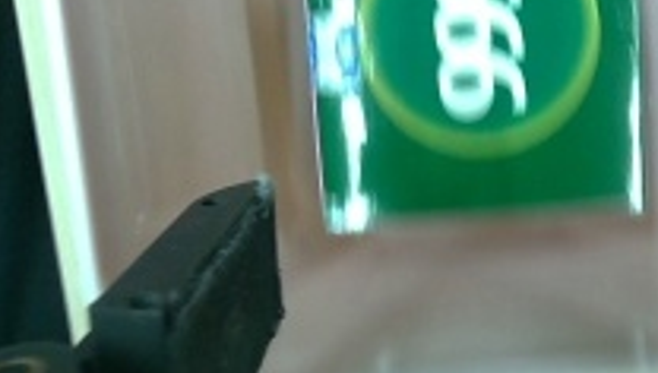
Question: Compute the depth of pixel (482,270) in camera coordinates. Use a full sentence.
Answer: Pixel (482,270) has a depth from the camera of 9.3 in.

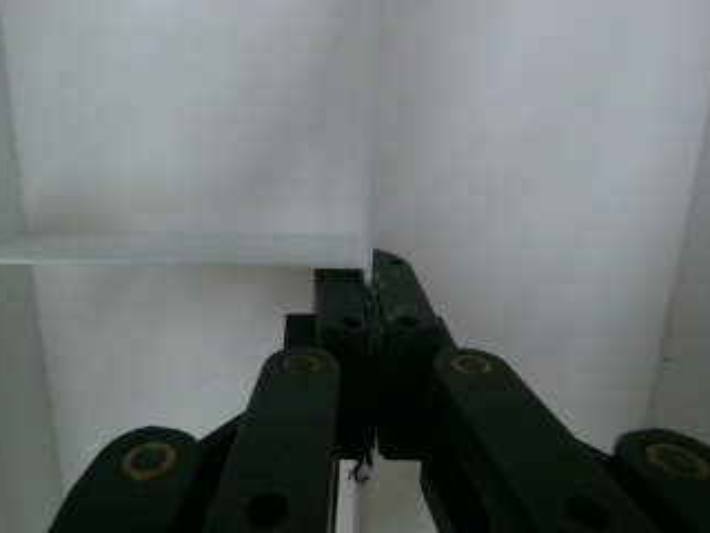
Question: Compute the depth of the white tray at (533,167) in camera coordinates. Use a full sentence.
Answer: The white tray at (533,167) has a depth from the camera of 6.8 in.

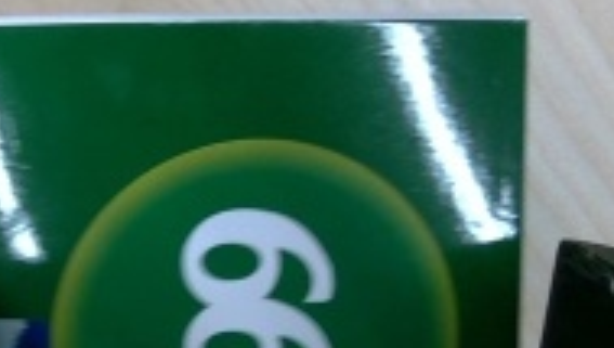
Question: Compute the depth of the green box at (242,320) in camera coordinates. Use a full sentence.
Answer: The green box at (242,320) has a depth from the camera of 3.6 in.

